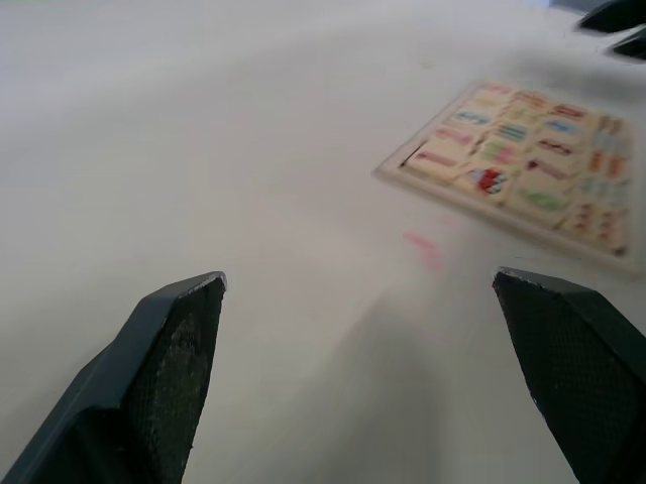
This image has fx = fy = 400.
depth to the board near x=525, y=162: 233mm.
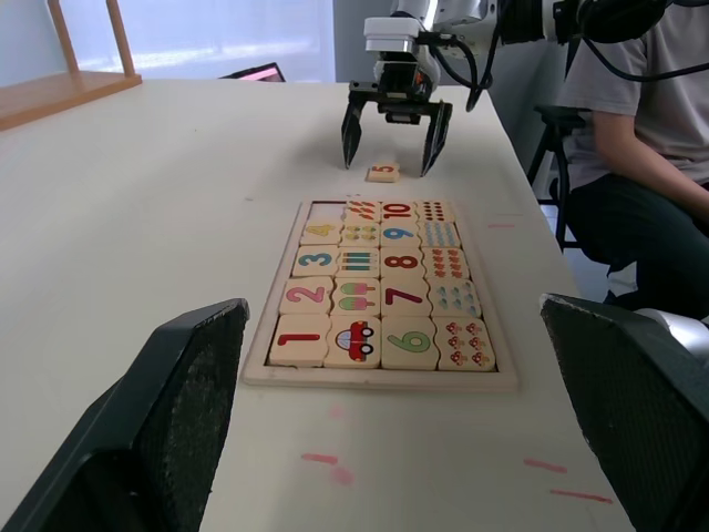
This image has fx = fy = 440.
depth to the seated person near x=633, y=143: 899mm.
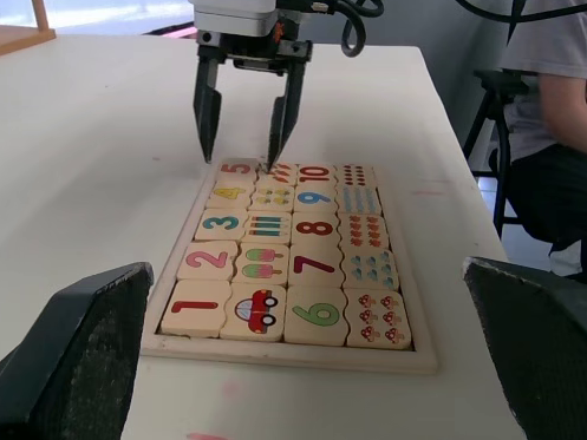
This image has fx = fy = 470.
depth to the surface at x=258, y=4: 246mm.
